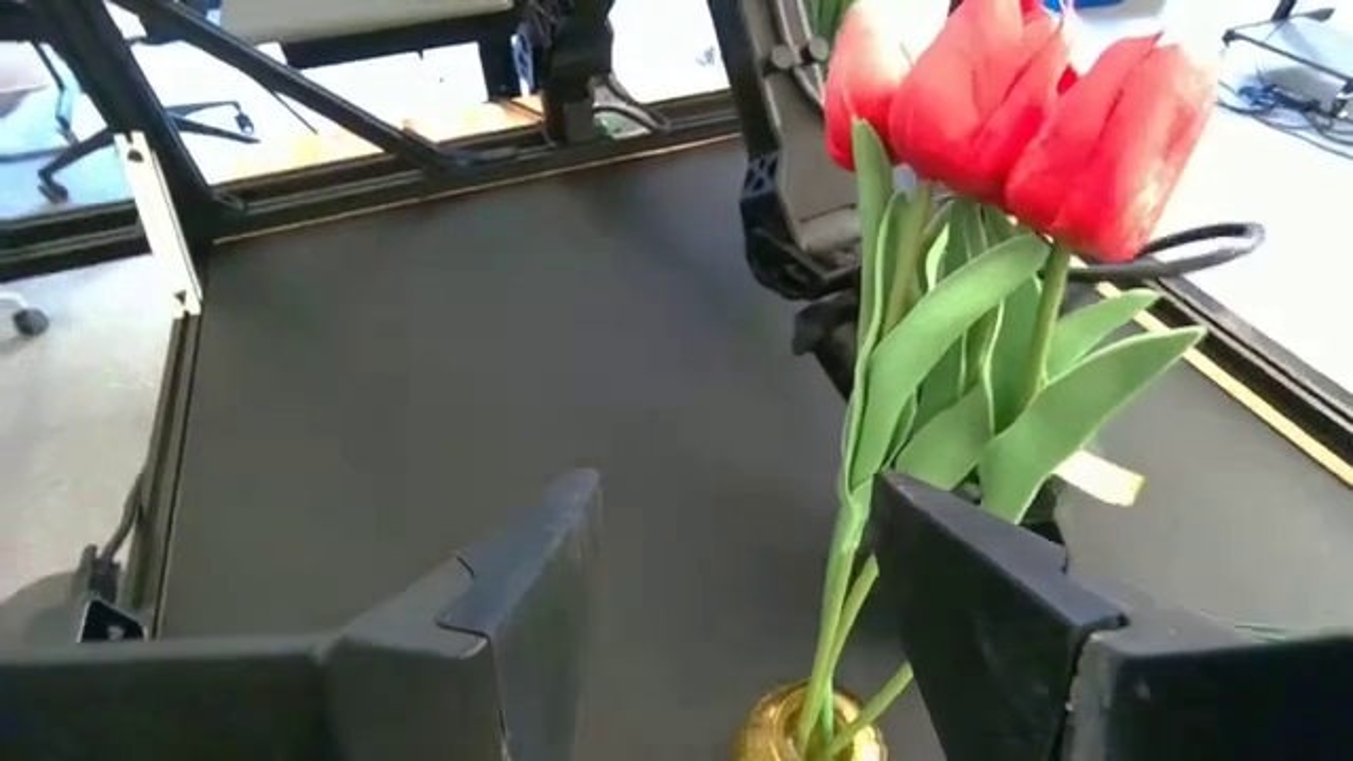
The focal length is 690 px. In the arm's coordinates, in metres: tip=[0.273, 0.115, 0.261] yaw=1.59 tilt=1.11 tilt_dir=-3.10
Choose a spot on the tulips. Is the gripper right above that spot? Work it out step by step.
Tulips: at (1015, 117)
Where the gripper would land: below the image
Error right in the image ≈ 0.056 m
Error up in the image ≈ 0.075 m
Image right, in the arm's axes = (cos(yaw), sin(yaw)) = (cos(1.59), sin(1.59)) = (-0.019, 1.000)
Image up, in the arm's axes = (-sin(yaw), cos(yaw)) = (-1.000, -0.019)
Move = error right × image right + error up × image up = 0.056 × (-0.019, 1.000) + 0.075 × (-1.000, -0.019) = (-0.076, 0.055) m
New position = tip + move = (0.273, 0.115) + (-0.076, 0.055) = (0.197, 0.170) m
Length of the move = √((-0.076)² + 0.055²) = 0.094 m
Lined up (within 0.02 m)? 0.094 ≥ 0.02, so no
